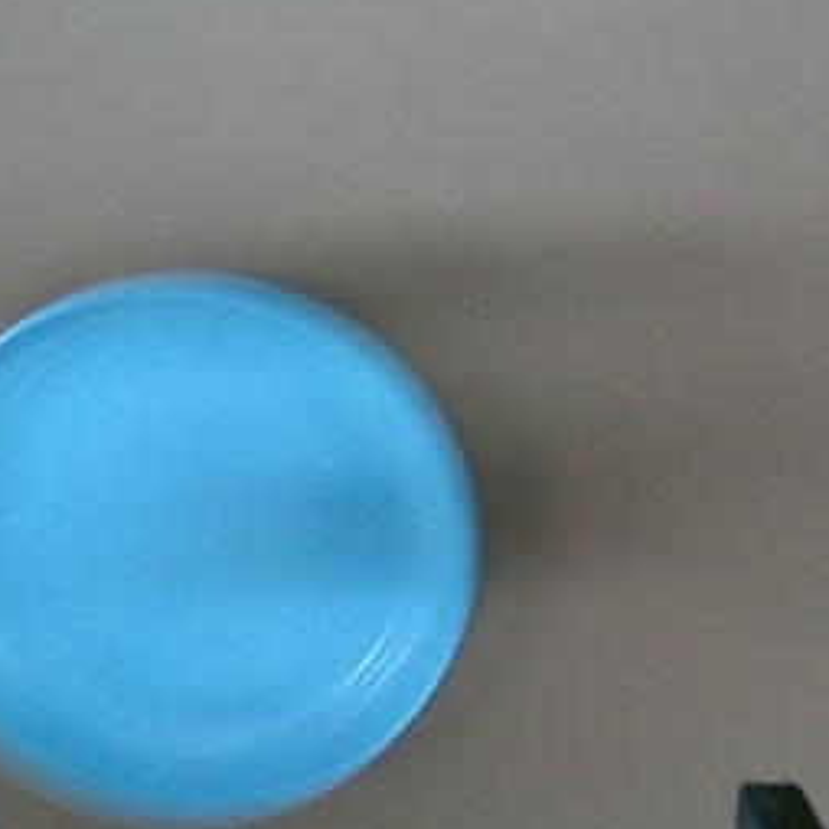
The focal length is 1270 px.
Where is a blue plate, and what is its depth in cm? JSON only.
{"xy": [181, 514], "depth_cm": 45.3}
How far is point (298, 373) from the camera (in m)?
0.442
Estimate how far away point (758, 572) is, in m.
0.475
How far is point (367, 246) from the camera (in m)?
0.442
